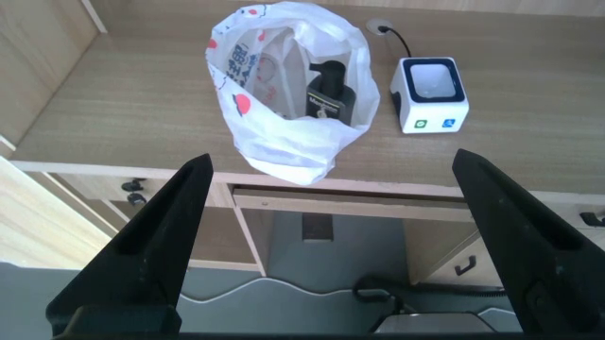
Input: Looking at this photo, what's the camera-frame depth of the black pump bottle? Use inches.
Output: The distance from the camera to the black pump bottle comes out to 16.0 inches.
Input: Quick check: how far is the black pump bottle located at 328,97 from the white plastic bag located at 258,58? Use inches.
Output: Measured point to point, the black pump bottle located at 328,97 and the white plastic bag located at 258,58 are 8.3 inches apart.
